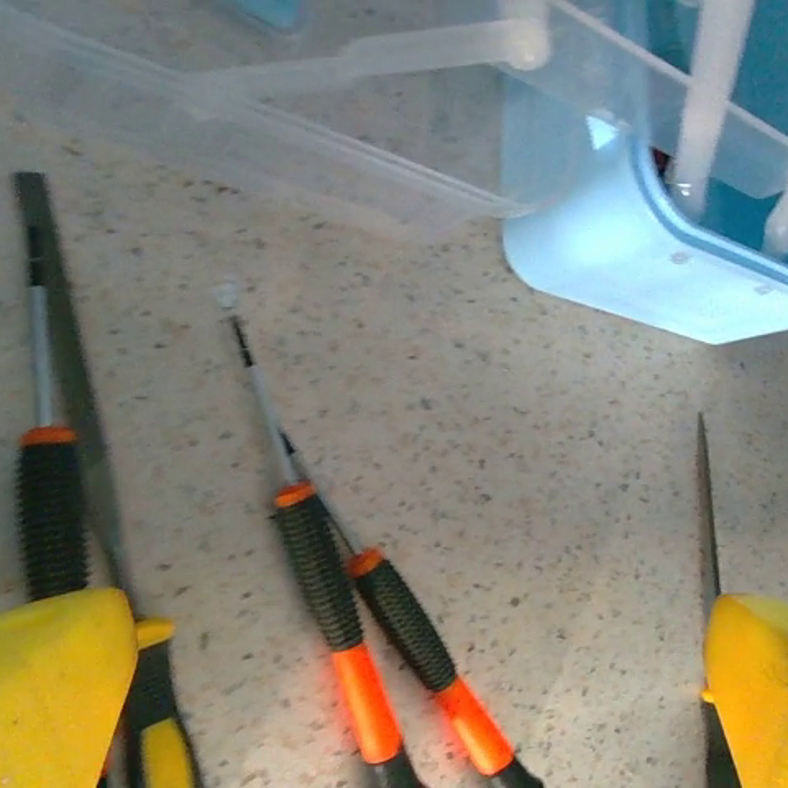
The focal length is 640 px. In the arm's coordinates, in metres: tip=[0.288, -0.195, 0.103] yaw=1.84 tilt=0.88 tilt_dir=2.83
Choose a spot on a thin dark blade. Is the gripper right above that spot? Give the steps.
Thin dark blade: at (32, 187)
Going straight down, the gripper lands at: (229, 587)
Offset right in the picture ~ -0.059 m
Offset up in the picture ~ 0.099 m
Picture right, in the arm's axes = (cos(yaw), sin(yaw)) = (cos(1.84), sin(1.84)) = (-0.266, 0.964)
Picture up, in the arm's axes = (-sin(yaw), cos(yaw)) = (-0.964, -0.266)
Move = offset right * picture right + offset up * picture up = -0.059 * (-0.266, 0.964) + 0.099 * (-0.964, -0.266) = (-0.080, -0.083) m
New position = tip + move = (0.288, -0.195) + (-0.080, -0.083) = (0.208, -0.278) m
Distance to move = sqrt((-0.080)**2 + (-0.083)**2) = 0.115 m
Lined up (within 0.02 m)? 0.115 >= 0.02, so no
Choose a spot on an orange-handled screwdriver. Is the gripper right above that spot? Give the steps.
Orange-handled screwdriver: at (312, 550)
Going straight down, the gripper lands at: (229, 587)
Offset right in the picture ~ 0.018 m
Offset up in the picture ~ 0.010 m
Picture right, in the arm's axes = (cos(yaw), sin(yaw)) = (cos(1.84), sin(1.84)) = (-0.266, 0.964)
Picture up, in the arm's axes = (-sin(yaw), cos(yaw)) = (-0.964, -0.266)
Move = offset right * picture right + offset up * picture up = 0.018 * (-0.266, 0.964) + 0.010 * (-0.964, -0.266) = (-0.014, 0.015) m
New position = tip + move = (0.288, -0.195) + (-0.014, 0.015) = (0.274, -0.180) m
Distance to move = sqrt((-0.014)**2 + 0.015**2) = 0.021 m
Lined up (within 0.02 m)? 0.021 >= 0.02, so no
